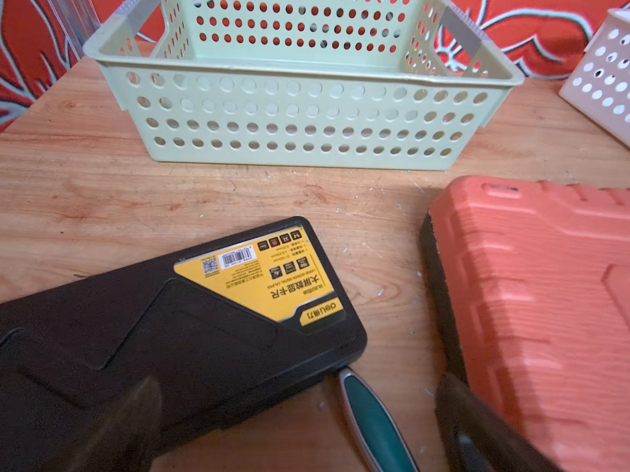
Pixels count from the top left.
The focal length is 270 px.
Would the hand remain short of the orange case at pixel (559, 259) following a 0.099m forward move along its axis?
No.
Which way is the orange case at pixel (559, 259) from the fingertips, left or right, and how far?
Should be 128mm to the right.
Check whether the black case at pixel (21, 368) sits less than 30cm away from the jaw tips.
Yes.
